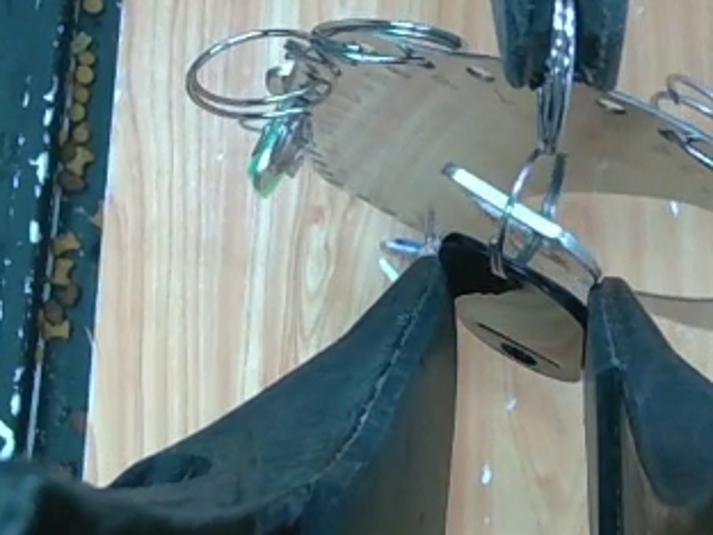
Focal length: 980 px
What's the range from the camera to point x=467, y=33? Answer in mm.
From the lens, point x=467, y=33 is about 378 mm away.
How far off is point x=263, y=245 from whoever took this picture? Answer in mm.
The camera is separated from point x=263, y=245 by 371 mm.
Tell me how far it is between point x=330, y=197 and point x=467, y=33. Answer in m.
As the crow flies, point x=330, y=197 to point x=467, y=33 is 0.084 m.
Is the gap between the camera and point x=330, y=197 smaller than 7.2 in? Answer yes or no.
No
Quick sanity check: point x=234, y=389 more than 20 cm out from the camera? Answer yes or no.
Yes
